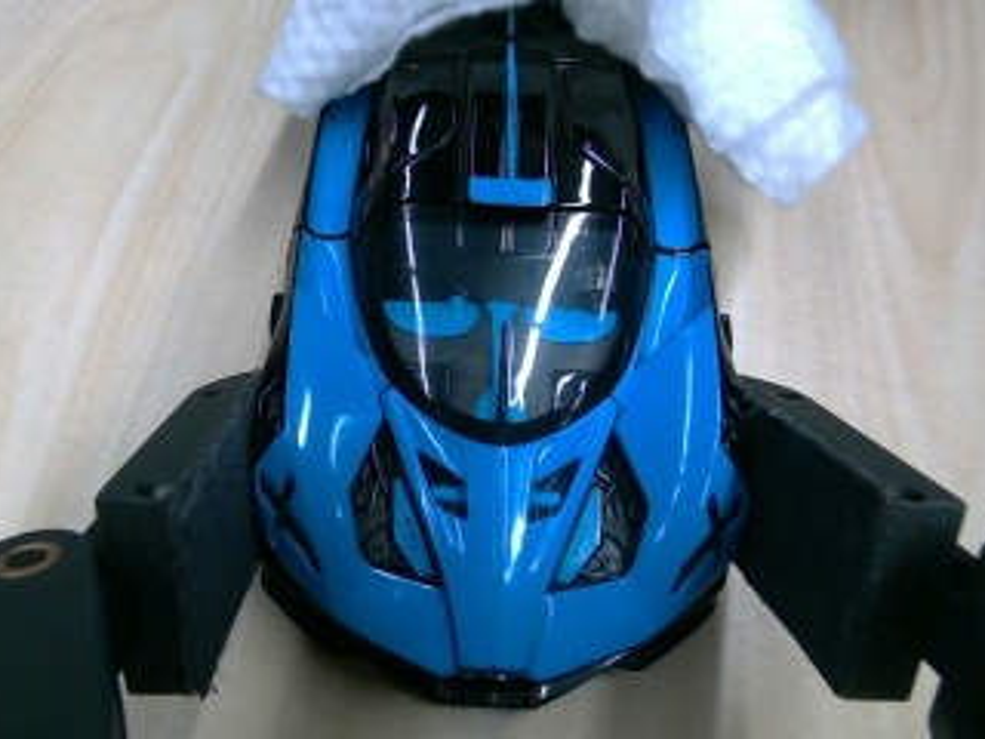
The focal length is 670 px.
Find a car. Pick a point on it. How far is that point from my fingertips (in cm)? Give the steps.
Where the fingertips would meet: pixel (487, 414), depth: about 11.4 cm
Car: pixel (500, 497), depth: about 7.4 cm
Forward = object depth - fingertip depth = 7.4 - 11.4 = -4.0 cm
Right of the fingertips: about -0.2 cm
Down from the fingertips: about 0.7 cm
Total distance = sqrt(forward^2 + right^2 + down^2) = sqrt((-4.0)^2 + (-0.2)^2 + 0.7^2) = 4.1 cm
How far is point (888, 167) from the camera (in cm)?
13.9
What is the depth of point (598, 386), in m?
0.078
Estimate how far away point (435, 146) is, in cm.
8.5
